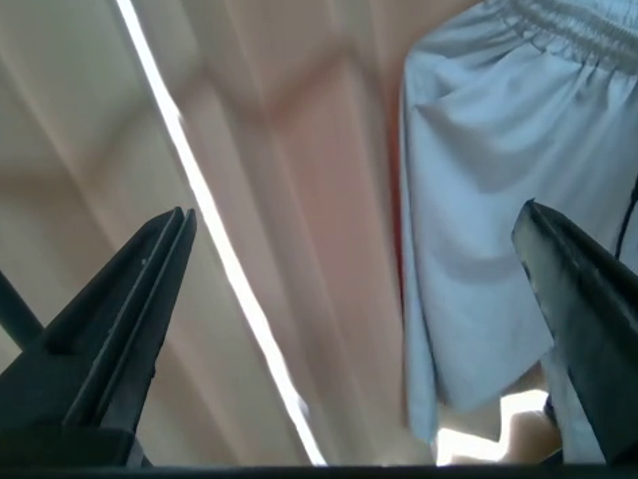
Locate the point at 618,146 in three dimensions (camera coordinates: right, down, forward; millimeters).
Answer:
(315, -98, 458)

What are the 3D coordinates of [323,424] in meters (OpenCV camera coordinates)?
(0.007, 0.322, 0.768)

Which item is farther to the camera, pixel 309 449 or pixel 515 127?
pixel 309 449

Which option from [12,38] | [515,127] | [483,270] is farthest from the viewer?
[483,270]

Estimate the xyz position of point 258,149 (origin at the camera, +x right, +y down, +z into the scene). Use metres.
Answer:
(-0.071, -0.107, 0.521)

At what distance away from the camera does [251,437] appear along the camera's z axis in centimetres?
75.8

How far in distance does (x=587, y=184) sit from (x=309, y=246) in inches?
14.17

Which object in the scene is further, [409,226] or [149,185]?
[409,226]

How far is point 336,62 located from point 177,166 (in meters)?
0.21

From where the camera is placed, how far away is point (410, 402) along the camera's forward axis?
0.84 m

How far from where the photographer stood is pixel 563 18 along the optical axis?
0.42m

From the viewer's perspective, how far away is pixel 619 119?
445 millimetres

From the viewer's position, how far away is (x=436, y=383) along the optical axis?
0.82 metres

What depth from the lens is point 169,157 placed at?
17.91 inches

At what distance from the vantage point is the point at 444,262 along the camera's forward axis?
2.216 ft

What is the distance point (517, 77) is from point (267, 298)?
0.39m

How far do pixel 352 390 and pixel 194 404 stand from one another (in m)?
0.29

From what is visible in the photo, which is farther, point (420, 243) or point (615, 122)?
point (420, 243)

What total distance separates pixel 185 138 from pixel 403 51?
0.988 ft

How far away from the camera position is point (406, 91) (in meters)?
0.56

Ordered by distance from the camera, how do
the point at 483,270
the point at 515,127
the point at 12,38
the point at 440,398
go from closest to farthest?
the point at 12,38 → the point at 515,127 → the point at 483,270 → the point at 440,398

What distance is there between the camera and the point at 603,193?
0.49 metres

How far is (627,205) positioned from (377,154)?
0.939 feet
